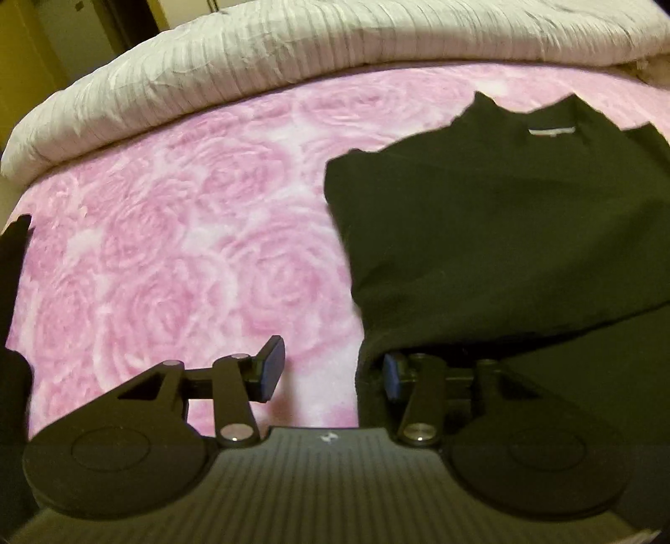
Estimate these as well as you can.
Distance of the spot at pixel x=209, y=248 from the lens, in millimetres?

235 mm

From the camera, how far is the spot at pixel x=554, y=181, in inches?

7.4 in

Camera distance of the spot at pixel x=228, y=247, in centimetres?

23.2 cm

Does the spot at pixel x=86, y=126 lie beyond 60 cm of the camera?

no

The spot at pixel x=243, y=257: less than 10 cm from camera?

no

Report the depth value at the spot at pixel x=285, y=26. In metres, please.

0.304 m

